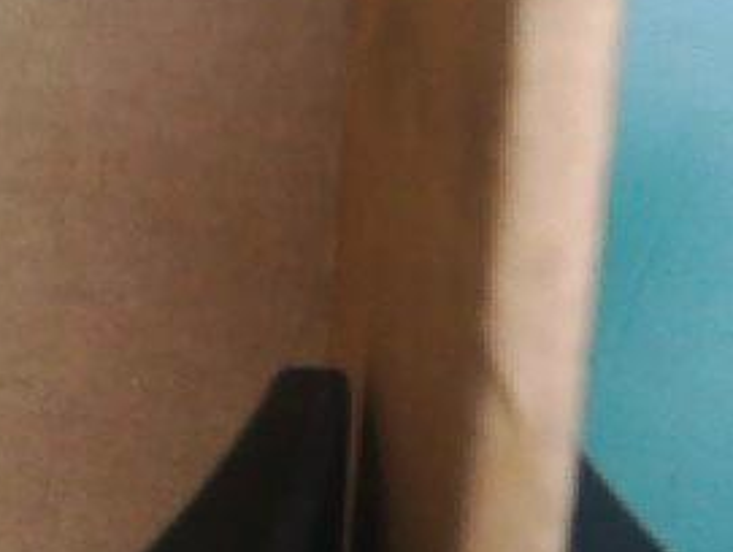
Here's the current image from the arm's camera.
In the actual world, pixel (512, 301) is how far from pixel (4, 112)? Roughly is fine.
Answer:
0.10 m
In the actual world, pixel (77, 358) is how far from pixel (104, 96)? Roughly is fine.
Answer:
0.03 m
In the actual world, pixel (536, 515) is how far from pixel (212, 144)? Roughly is fine.
Answer:
0.09 m
0.3 m: is pixel (239, 369) farther than that from the camera? (yes/no)
Answer:
no
Tell me the distance from the viewpoint to pixel (77, 358). Roughly is fine.
Answer:
0.16 m
